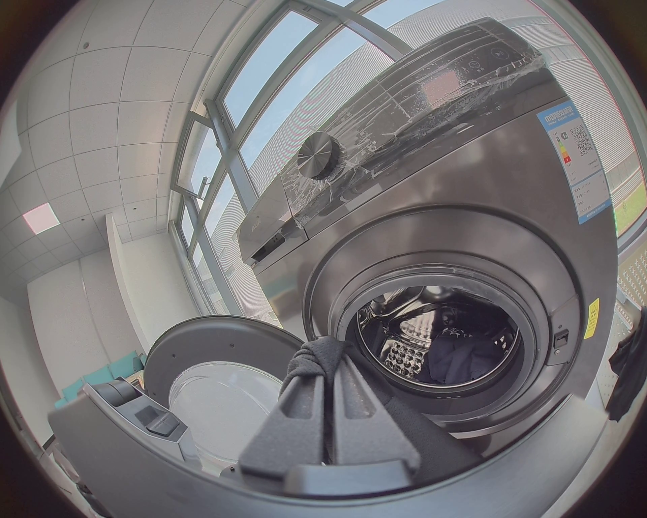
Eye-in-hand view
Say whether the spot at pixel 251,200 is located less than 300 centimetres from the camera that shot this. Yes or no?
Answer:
yes
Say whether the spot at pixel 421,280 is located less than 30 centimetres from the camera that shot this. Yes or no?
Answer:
yes
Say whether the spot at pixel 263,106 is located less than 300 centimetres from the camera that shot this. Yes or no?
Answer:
yes
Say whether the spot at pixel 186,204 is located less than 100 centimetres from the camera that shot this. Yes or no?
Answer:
no
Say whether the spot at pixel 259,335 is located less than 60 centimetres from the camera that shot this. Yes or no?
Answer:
yes
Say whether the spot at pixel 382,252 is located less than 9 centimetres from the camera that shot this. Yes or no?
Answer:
no
